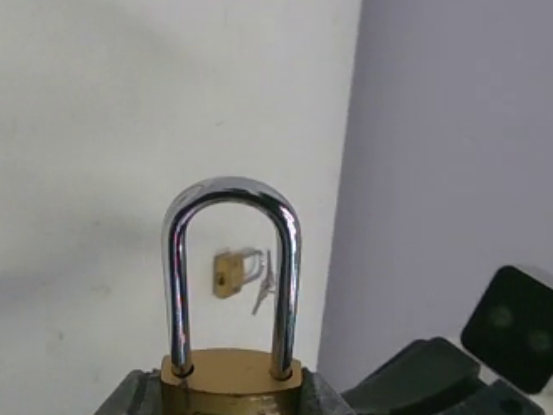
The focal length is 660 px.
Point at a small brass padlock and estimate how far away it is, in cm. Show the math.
Location: (231, 400)
Edge pixels: (168, 320), (294, 320)
Apparent size = 294 - 168 = 126 px
Real size ~ 2.6 cm
Distance = focal length * real size / apparent size = 660 * 2.6 / 126 = 13.6 cm
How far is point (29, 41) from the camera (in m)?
0.29
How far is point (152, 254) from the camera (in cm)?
40.1
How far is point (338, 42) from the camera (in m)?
0.64
